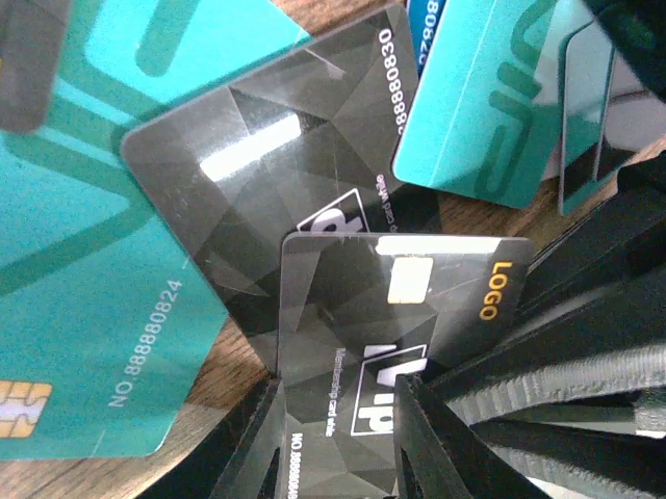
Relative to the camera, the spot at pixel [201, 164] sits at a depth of 0.064 m.
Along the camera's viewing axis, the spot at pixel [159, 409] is 0.081 m out.
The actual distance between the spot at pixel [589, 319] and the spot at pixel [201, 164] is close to 0.078 m.
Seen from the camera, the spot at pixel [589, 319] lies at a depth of 0.080 m.
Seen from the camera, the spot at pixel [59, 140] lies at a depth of 0.054 m.
